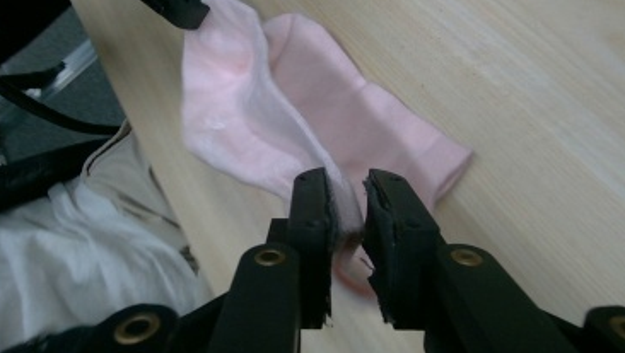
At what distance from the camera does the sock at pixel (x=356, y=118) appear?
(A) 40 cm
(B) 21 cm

(B) 21 cm

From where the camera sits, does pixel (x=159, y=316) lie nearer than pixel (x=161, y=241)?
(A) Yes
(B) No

(A) Yes

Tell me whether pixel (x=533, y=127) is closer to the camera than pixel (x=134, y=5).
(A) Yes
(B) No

(A) Yes

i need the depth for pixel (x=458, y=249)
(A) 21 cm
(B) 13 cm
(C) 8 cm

(C) 8 cm

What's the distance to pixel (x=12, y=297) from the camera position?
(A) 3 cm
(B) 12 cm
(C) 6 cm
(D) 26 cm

(D) 26 cm

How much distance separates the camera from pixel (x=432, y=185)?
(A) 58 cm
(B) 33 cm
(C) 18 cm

(C) 18 cm

